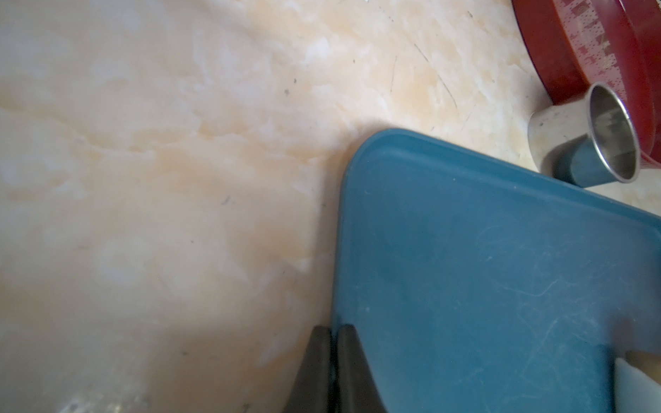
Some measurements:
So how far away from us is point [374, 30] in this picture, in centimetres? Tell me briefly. From the lens, point [374, 30] is about 14.0 centimetres away.
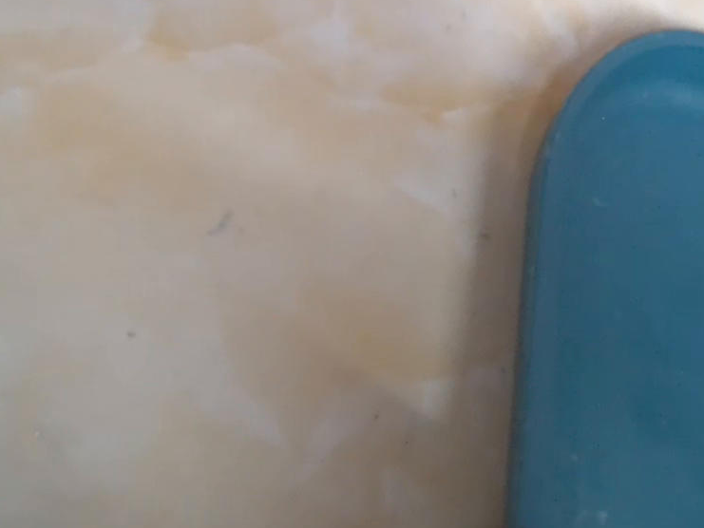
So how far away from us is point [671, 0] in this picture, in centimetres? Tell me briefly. From the lens, point [671, 0] is about 12.0 centimetres away.
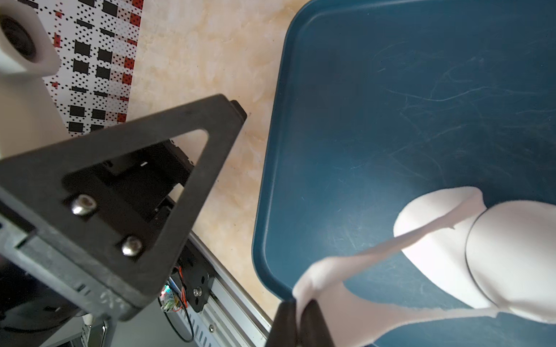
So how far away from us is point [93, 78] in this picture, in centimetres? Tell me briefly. From the lens, point [93, 78] is about 48.5 centimetres away.
